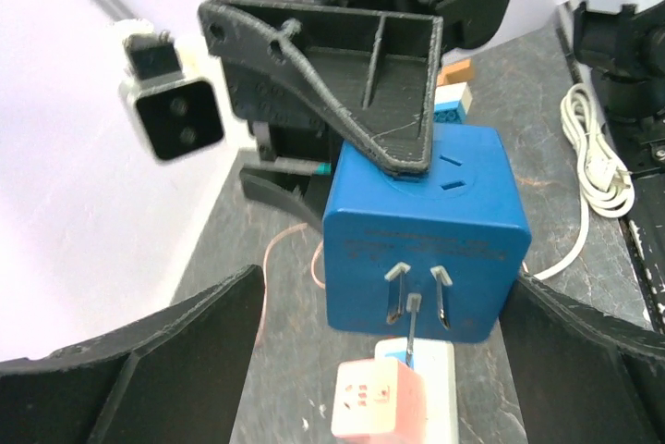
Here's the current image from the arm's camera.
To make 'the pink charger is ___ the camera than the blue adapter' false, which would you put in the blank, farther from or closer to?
closer to

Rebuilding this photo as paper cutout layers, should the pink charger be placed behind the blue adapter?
yes

